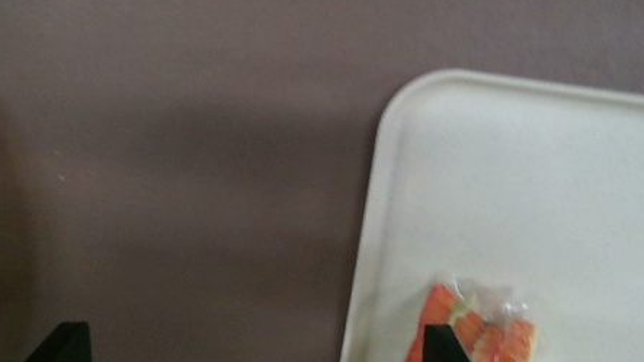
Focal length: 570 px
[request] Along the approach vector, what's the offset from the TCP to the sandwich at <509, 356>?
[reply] Around 0.068 metres to go.
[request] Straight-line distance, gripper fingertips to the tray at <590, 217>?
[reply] About 0.172 metres from the tray at <590, 217>.
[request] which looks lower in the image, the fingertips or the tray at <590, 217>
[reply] In the image, the fingertips appear lower than the tray at <590, 217>.
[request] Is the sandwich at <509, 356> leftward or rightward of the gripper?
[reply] I'd say right.
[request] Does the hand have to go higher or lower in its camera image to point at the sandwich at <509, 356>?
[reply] Move the hand down.
